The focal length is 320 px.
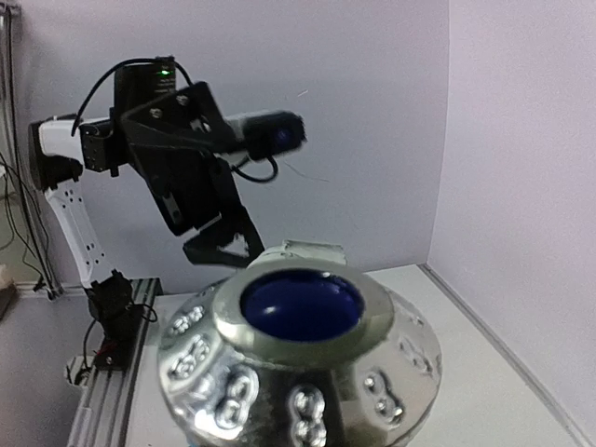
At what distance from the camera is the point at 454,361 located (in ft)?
1.721

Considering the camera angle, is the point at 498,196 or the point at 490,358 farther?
the point at 498,196

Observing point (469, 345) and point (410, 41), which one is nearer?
point (469, 345)

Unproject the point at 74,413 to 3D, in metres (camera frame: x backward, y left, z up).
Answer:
(-0.399, 0.375, -0.328)

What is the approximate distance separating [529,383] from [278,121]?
0.625m

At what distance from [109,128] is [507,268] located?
729mm

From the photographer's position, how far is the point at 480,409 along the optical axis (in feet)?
1.365

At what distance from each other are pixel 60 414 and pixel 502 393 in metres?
0.784

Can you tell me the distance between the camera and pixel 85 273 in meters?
0.489

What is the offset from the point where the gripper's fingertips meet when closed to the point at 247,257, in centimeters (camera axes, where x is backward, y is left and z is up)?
(-14.7, 3.6, 2.6)

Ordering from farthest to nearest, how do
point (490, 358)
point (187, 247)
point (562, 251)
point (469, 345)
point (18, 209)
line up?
point (18, 209)
point (469, 345)
point (490, 358)
point (562, 251)
point (187, 247)

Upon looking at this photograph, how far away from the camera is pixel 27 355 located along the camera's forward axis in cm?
49.8

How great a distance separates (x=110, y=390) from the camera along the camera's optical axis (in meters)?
0.459

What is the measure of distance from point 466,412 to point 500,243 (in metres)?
0.355

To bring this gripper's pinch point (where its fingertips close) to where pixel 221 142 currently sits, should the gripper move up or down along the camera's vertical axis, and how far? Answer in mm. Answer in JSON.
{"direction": "up", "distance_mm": 99}

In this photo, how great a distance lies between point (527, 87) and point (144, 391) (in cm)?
90.3

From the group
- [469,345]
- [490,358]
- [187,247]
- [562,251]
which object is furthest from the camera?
[469,345]

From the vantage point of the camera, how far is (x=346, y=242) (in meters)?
0.811

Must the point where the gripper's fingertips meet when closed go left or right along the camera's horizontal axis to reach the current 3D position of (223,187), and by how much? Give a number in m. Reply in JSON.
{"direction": "left", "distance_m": 0.061}

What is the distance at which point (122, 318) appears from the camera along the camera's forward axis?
562 mm

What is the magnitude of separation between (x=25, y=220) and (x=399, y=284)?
3.147 feet

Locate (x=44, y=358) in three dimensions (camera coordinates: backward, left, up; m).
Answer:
(-0.502, 0.526, -0.285)

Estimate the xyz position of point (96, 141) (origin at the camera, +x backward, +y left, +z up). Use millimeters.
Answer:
(-295, 210, 90)

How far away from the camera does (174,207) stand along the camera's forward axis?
0.260 meters

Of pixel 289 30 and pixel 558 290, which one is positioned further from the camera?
pixel 289 30

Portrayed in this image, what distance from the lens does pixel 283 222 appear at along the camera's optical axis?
0.756 metres

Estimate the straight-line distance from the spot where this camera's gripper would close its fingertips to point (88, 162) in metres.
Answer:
0.350
